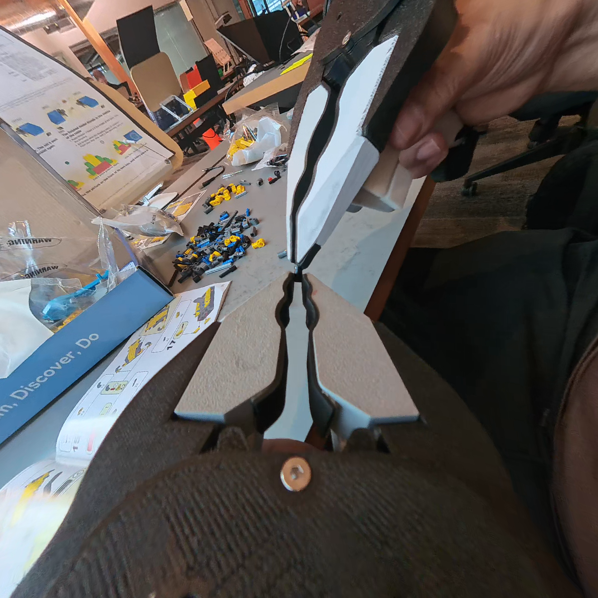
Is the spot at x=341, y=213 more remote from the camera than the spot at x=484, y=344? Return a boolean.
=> False
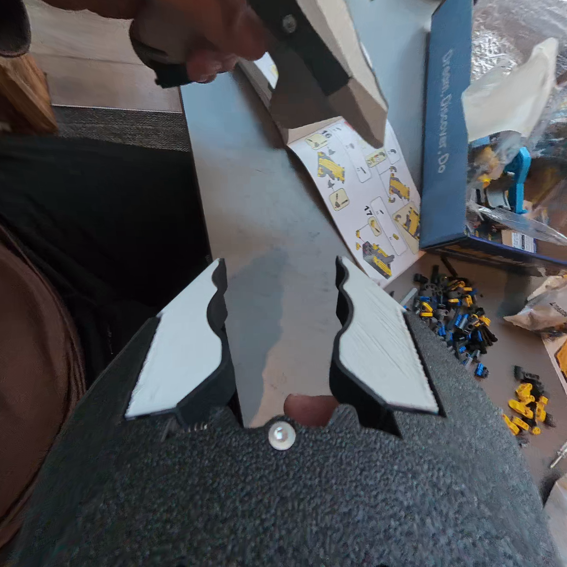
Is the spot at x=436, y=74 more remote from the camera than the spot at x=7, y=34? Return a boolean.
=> True
